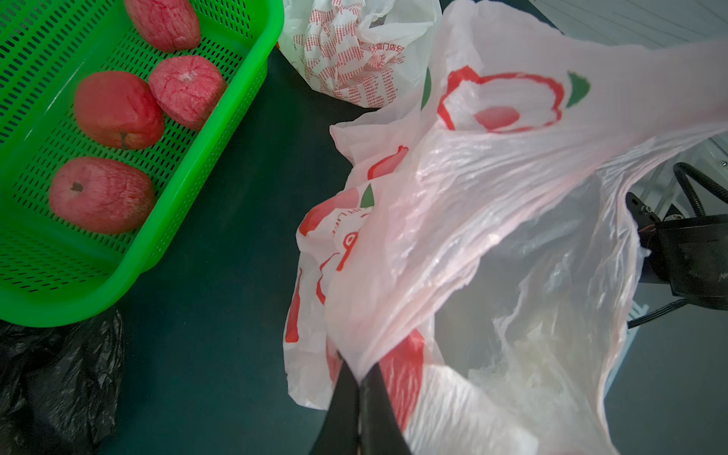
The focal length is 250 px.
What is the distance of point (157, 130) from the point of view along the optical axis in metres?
0.282

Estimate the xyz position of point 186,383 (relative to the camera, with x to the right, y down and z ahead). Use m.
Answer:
(-0.194, 0.170, 0.283)

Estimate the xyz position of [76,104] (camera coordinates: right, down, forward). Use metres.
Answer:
(-0.275, -0.106, 0.245)

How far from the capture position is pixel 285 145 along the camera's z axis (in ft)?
1.107

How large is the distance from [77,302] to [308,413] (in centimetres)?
24.3

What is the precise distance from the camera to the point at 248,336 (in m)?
0.299

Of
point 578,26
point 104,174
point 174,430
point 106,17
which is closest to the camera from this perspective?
point 104,174

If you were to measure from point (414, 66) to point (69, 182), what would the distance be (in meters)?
0.373

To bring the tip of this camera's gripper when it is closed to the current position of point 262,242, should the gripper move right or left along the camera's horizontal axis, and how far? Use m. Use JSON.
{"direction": "left", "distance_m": 0.122}

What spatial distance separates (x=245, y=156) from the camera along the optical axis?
0.328 meters

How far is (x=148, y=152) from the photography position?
1.007ft

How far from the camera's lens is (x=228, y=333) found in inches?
11.66

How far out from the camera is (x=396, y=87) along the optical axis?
309 mm

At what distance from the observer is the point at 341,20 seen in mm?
272

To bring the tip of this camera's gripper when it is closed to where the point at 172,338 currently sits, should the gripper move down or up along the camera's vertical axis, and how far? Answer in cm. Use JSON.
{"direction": "down", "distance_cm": 7.4}

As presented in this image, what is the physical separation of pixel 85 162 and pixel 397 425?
338 millimetres

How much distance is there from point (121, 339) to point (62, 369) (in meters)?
0.047

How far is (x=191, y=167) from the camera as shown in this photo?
0.755 ft

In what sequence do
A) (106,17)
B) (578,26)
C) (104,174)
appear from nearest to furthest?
(104,174) < (106,17) < (578,26)

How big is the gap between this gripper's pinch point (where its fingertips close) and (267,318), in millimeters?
245

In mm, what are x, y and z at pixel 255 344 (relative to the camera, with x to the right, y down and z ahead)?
(-123, 135, 299)

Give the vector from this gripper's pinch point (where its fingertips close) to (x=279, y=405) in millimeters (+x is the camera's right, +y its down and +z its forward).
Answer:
(-94, 148, 198)

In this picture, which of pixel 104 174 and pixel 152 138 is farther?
pixel 152 138

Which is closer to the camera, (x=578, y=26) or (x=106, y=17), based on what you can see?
(x=106, y=17)

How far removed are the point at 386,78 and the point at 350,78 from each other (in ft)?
0.143

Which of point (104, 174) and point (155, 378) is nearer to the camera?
point (104, 174)

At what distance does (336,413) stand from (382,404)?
12mm
